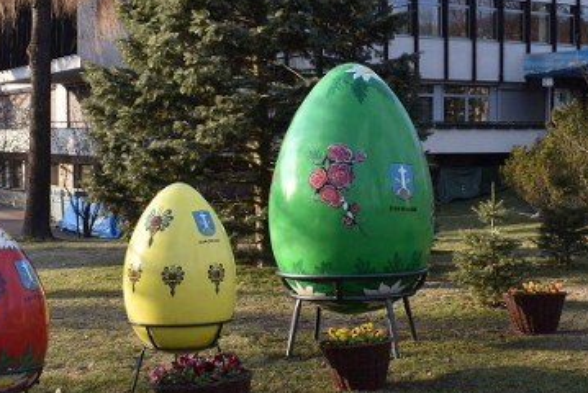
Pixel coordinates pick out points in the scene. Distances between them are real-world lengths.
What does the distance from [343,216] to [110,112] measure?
302 inches

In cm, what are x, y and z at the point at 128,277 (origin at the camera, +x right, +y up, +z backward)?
(-138, -68, -865)

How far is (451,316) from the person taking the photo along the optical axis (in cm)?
1222

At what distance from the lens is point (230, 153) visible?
15.8 meters

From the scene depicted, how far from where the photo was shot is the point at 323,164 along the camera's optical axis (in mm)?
9534

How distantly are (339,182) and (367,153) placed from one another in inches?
15.2

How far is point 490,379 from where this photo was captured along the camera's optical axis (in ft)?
29.1

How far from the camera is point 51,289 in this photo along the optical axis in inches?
617

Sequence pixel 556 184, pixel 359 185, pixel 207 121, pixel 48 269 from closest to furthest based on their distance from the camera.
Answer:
pixel 359 185 < pixel 207 121 < pixel 48 269 < pixel 556 184

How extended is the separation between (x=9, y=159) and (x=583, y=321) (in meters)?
44.2

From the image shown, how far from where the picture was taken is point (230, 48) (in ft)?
50.1

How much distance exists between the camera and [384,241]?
9351 millimetres

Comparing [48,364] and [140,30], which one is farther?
[140,30]

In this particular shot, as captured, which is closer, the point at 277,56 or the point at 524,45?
the point at 277,56

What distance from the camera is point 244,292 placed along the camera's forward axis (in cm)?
1475

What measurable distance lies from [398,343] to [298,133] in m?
2.47

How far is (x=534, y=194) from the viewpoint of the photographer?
2655 centimetres

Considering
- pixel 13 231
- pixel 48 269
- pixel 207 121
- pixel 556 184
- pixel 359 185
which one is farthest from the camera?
pixel 13 231

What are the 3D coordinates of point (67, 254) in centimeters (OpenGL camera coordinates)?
(-457, -118, -2104)

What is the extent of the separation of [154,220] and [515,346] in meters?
4.06

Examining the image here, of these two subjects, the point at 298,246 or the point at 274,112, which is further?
the point at 274,112

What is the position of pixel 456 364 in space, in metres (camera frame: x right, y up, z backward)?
(1.52, -1.57, -9.56)

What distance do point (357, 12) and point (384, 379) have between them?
810cm
